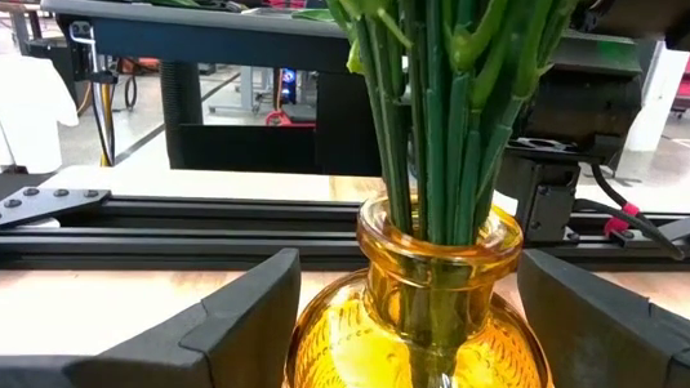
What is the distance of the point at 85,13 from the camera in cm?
55.1

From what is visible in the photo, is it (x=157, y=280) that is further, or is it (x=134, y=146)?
(x=134, y=146)

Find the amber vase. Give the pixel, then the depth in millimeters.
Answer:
[415, 334], 81 millimeters

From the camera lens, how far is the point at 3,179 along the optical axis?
242.4cm

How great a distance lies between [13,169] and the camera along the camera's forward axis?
2.502 meters

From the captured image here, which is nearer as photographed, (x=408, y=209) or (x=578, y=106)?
(x=408, y=209)

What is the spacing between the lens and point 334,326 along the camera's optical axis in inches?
3.48

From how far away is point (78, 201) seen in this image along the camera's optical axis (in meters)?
0.311

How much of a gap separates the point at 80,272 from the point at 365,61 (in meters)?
0.269

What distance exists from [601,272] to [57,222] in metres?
0.390

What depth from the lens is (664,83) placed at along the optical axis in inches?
131.80

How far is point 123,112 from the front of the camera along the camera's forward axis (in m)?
3.695

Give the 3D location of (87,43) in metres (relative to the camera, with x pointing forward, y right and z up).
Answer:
(0.593, -0.352, 0.207)

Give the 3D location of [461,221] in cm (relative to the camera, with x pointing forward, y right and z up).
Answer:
(7.4, 2.1, -0.5)

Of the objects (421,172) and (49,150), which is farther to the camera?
(49,150)

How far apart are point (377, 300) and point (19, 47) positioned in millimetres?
4347

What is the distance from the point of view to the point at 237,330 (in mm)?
68

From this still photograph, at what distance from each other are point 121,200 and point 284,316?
0.931 ft
